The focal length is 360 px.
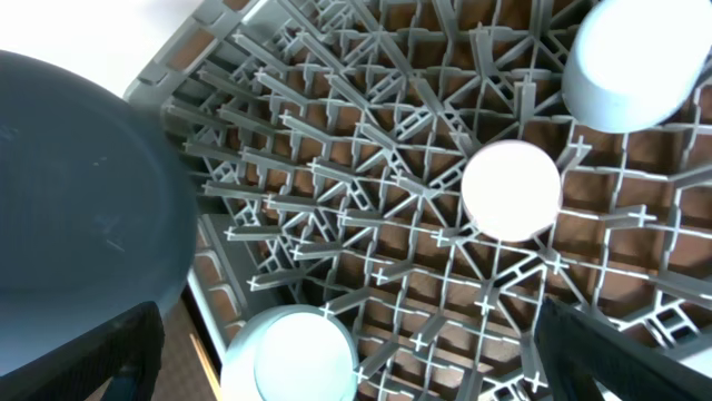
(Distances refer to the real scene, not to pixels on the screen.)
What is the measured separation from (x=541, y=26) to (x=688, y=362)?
0.27m

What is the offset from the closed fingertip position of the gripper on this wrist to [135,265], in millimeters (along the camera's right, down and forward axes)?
(-128, 5, 116)

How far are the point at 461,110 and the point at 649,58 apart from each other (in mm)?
153

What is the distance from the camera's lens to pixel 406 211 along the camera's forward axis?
35.2cm

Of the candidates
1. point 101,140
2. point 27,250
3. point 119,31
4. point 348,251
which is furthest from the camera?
point 119,31

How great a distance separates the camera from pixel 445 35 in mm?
334

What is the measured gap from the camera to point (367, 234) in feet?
1.20

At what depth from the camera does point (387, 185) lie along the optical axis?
354mm

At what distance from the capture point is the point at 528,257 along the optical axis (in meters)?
0.29

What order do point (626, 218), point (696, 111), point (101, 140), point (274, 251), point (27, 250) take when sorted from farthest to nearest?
point (274, 251)
point (696, 111)
point (626, 218)
point (101, 140)
point (27, 250)

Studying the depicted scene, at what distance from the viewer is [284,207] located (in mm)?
332

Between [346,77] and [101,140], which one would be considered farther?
[346,77]

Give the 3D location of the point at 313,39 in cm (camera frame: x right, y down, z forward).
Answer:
(-3.8, -15.2, 34.3)

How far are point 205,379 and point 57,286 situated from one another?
1.033ft

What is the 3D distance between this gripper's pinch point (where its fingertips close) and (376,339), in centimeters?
26.7

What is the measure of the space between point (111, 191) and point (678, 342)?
1.277ft

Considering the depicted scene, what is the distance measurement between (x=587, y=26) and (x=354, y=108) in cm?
22.7

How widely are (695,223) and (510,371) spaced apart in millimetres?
182

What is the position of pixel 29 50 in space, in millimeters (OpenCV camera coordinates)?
(-379, -173, 420)

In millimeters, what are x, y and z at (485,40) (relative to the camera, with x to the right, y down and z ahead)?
(95, -113, 258)

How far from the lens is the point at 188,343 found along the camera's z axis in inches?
17.86

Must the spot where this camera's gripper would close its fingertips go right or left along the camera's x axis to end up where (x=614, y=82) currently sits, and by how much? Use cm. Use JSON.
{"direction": "right", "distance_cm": 14.2}

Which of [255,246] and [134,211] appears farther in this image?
[255,246]

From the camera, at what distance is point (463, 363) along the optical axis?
32.5 cm

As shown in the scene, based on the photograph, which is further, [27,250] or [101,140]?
[101,140]

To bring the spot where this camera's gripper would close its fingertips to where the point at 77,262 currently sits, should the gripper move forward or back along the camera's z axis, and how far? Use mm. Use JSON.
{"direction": "forward", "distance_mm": 95}

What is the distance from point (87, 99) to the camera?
207mm
